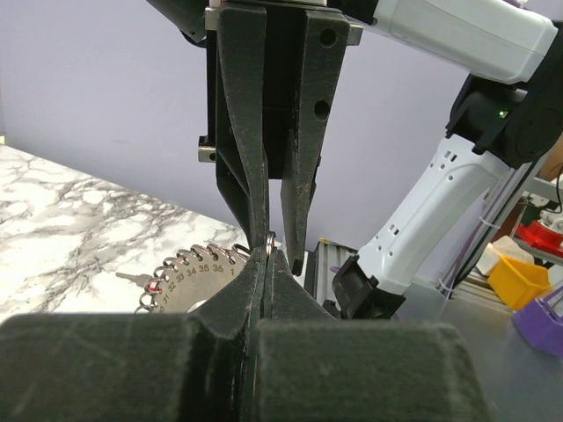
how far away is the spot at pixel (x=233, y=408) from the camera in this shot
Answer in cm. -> Depth: 6.0 cm.
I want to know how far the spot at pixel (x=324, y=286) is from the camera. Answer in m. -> It's about 0.646 m away.
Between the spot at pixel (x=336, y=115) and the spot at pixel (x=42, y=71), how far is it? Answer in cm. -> Roughly 60.1 cm.
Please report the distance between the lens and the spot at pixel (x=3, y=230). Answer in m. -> Estimated at 0.507 m.
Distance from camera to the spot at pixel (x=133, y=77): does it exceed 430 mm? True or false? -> true
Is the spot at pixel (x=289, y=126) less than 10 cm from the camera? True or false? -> false
